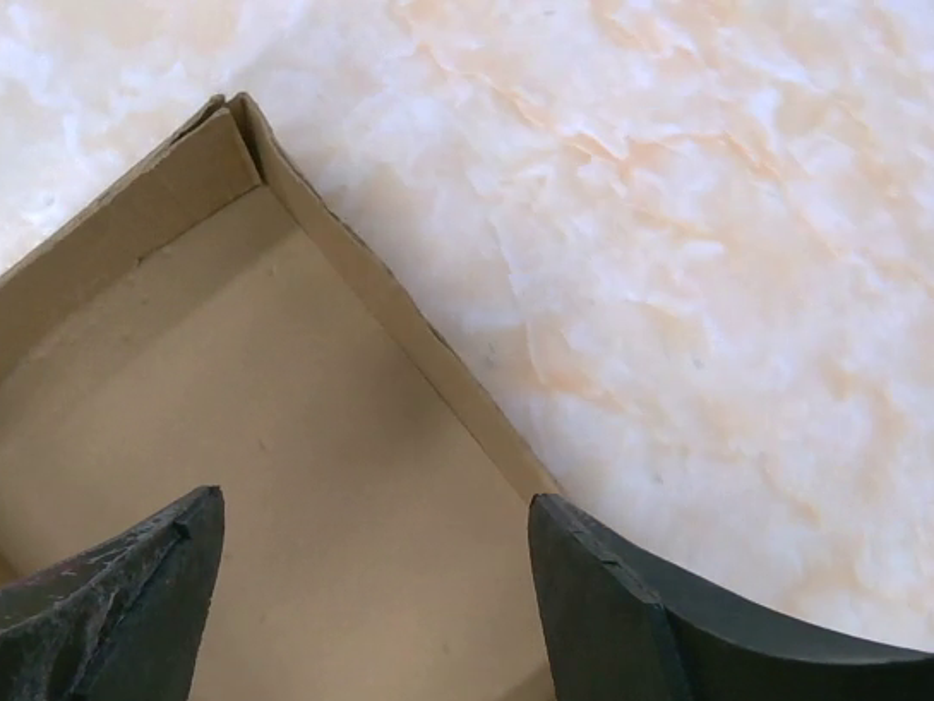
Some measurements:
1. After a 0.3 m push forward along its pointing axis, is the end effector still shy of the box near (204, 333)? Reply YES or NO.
NO
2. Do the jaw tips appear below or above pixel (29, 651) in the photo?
above
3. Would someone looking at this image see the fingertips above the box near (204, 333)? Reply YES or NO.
NO
